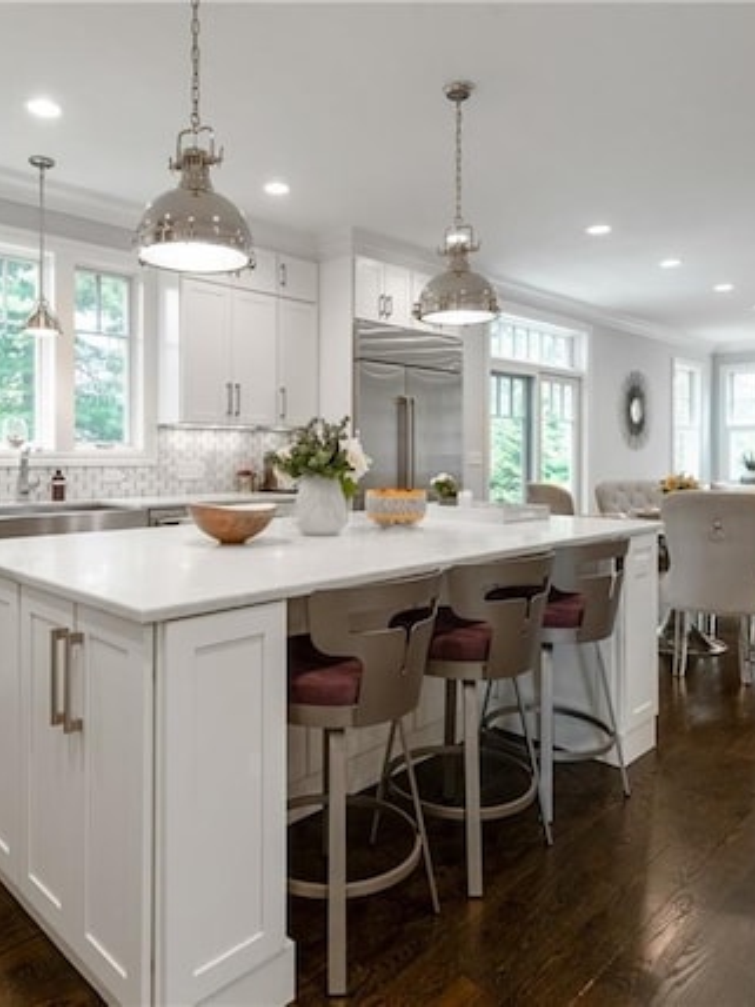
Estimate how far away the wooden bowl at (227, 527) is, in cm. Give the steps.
Edges: (188, 509), (277, 510)
Physical size ≈ 28.2 cm
Size in pixels = sqrt((277 - 188)^2 + (510 - 509)^2) = 89 px
Focal length ≈ 770 px
Distance = focal length * physical size / size in pixels = 770 * 28.2 / 89 = 244.0 cm
